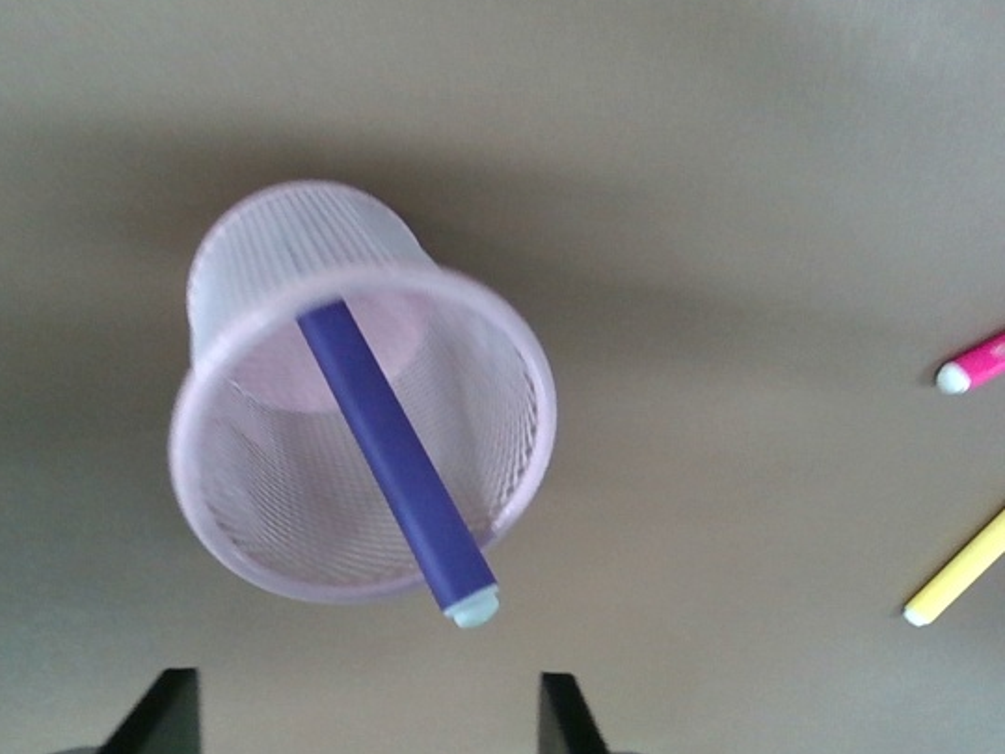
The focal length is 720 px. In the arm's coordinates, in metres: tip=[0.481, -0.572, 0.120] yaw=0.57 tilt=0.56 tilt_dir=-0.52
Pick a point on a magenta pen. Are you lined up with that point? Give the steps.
Magenta pen: pixel (978, 363)
Spot straight below the gripper: (343, 607)
Gap right in the image ≈ 0.322 m
Gap up in the image ≈ -0.024 m (as if seen from straight overhead; perspective puts the point's pixel above the landing spot)
Image right, in the arm's axes = (cos(yaw), sin(yaw)) = (cos(0.57), sin(0.57)) = (0.842, 0.540)
Image up, in the arm's axes = (-sin(yaw), cos(yaw)) = (-0.540, 0.842)
Move = gap right * image right + gap up * image up = 0.322 * (0.842, 0.540) + (-0.024) * (-0.540, 0.842) = (0.284, 0.154) m
Target = tip + move = (0.481, -0.572) + (0.284, 0.154) = (0.765, -0.418) m
Length of the move = sqrt(0.284^2 + 0.154^2) = 0.323 m
Lined up (within 0.02 m)? 0.323 >= 0.02, so no
